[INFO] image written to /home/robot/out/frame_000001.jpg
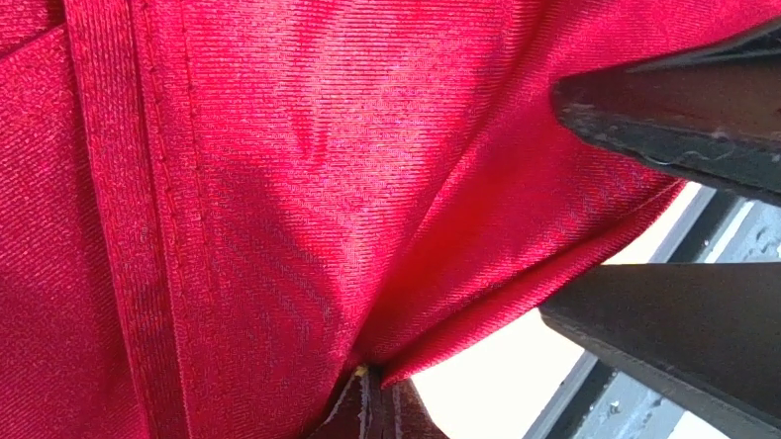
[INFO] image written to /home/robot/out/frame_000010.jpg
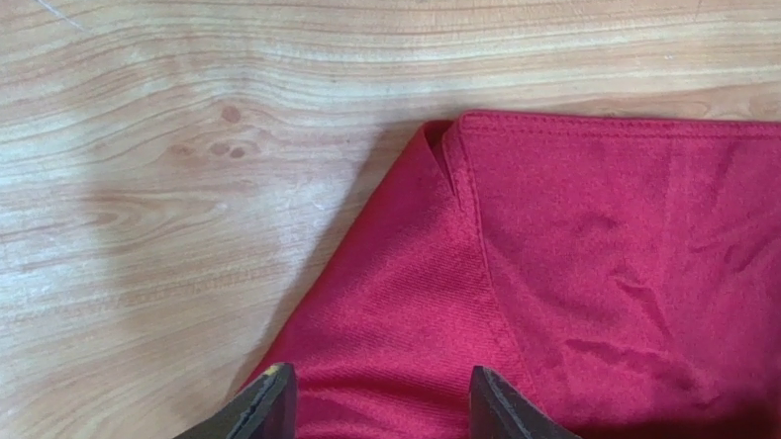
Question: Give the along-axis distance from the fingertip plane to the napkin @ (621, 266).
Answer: 3.9 in.

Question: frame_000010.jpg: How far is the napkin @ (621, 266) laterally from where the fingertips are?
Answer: Right: 3.8 in.

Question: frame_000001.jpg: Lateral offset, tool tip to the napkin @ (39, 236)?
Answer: Left: 1.9 in.

